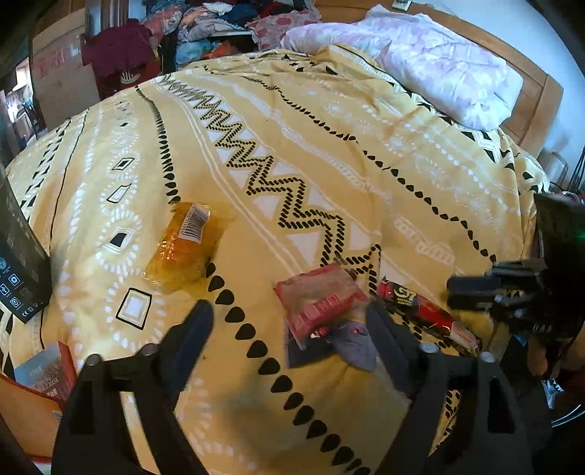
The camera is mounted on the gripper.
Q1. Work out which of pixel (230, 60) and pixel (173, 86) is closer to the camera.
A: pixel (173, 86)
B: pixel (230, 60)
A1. A: pixel (173, 86)

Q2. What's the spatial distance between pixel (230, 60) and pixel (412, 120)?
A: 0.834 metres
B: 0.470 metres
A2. A: 0.834 metres

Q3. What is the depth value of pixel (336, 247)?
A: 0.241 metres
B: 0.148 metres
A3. A: 0.241 metres

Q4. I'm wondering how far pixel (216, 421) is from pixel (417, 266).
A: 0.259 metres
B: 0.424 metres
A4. A: 0.259 metres

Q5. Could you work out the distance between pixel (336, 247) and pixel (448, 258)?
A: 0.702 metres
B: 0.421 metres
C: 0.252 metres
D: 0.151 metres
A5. D: 0.151 metres

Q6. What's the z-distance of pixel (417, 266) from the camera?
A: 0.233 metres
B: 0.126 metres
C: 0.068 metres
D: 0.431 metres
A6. A: 0.233 metres

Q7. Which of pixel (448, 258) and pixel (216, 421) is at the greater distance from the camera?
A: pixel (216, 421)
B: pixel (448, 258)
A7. B: pixel (448, 258)

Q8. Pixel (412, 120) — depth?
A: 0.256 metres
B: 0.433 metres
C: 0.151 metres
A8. B: 0.433 metres

